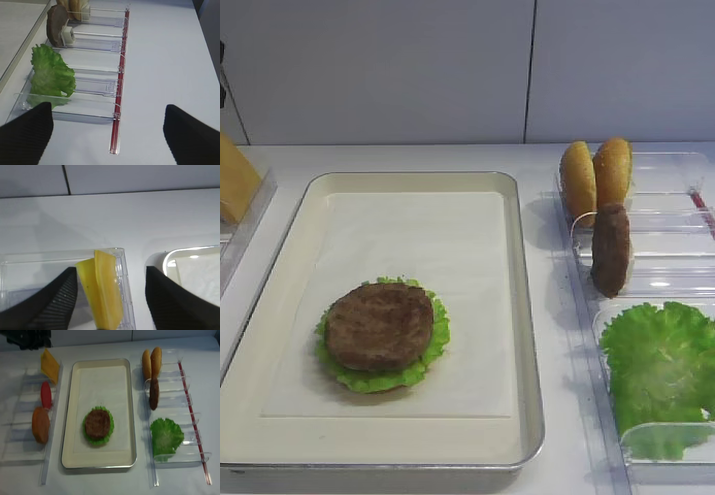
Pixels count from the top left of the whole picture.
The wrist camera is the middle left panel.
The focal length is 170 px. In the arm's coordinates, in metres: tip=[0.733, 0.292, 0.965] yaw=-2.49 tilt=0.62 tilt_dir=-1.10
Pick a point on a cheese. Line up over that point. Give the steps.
Cheese: at (104, 292)
Going straight down, the gripper lands at: (103, 279)
Offset right in the picture ≈ 0.003 m
Offset up in the picture ≈ -0.015 m
Picture right, in the arm's axes = (cos(yaw), sin(yaw)) = (cos(-2.49), sin(-2.49)) = (-0.795, -0.606)
Picture up, in the arm's axes = (-sin(yaw), cos(yaw)) = (0.606, -0.795)
Move = offset right * picture right + offset up * picture up = 0.003 * (-0.795, -0.606) + (-0.015) * (0.606, -0.795) = (-0.011, 0.010) m
New position = tip + move = (0.733, 0.292) + (-0.011, 0.010) = (0.722, 0.302) m
Distance to move = sqrt((-0.011)^2 + 0.010^2) = 0.015 m
Lined up to begin with (within 0.02 m)? 0.015 < 0.02, so yes
